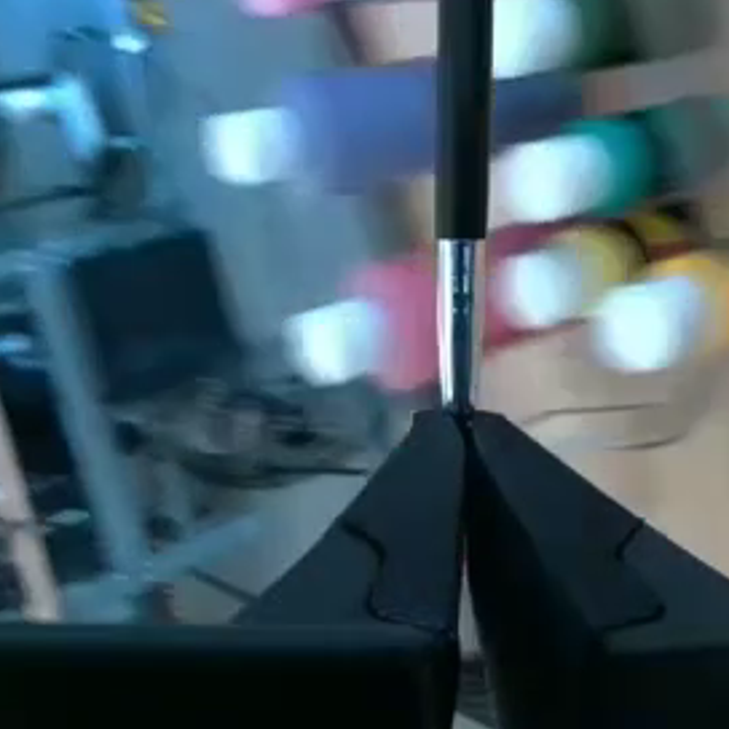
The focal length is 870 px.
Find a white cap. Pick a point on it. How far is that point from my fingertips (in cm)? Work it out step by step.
Where the fingertips would meet: pixel (456, 452), depth ≈ 11.0 cm
White cap: pixel (333, 336), depth ≈ 30.5 cm
Forward = object depth - fingertip depth = 30.5 - 11.0 = 19.5 cm
Right of the fingertips ≈ -2.5 cm
Down from the fingertips ≈ -0.7 cm
Straight-line distance = sqrt(forward^2 + right^2 + down^2) = sqrt(19.5^2 + (-2.5)^2 + (-0.7)^2) = 19.7 cm
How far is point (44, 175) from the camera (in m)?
3.365
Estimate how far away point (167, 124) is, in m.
2.986
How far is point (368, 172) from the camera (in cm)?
33.7
